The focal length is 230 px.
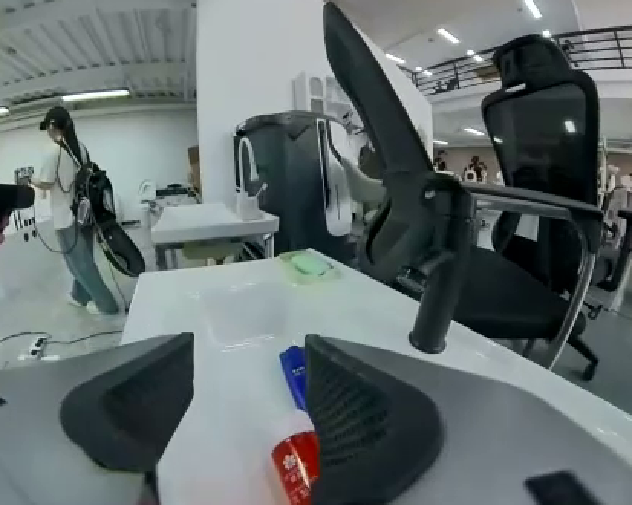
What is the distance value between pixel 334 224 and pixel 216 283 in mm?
1203

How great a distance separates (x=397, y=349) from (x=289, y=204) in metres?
1.170

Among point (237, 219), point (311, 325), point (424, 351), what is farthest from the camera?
point (237, 219)

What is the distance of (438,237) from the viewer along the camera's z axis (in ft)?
0.804

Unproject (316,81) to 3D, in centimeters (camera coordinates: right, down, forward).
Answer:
(10.0, -197.8, 235.7)

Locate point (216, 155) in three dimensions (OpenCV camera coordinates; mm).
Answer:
(-706, -718, 1500)

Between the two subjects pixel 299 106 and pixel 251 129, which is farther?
pixel 299 106

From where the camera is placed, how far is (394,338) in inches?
11.55

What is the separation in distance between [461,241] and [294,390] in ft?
0.884

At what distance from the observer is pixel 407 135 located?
13.02 inches

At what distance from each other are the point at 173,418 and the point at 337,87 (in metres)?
3.253

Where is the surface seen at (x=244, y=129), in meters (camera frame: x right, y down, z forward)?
(-0.439, -0.809, 1.338)

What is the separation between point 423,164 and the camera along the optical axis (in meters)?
0.335

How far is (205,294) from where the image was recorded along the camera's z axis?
0.363 metres

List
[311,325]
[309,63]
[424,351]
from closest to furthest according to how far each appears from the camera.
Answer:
1. [424,351]
2. [311,325]
3. [309,63]

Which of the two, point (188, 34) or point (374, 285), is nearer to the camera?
point (374, 285)

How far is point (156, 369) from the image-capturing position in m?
0.063

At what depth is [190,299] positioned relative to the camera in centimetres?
34.2

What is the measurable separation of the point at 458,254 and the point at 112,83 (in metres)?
4.738

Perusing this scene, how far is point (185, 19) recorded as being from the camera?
159.0cm

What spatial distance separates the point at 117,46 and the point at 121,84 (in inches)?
38.21

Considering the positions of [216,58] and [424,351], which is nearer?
[424,351]

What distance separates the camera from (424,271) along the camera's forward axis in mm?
225
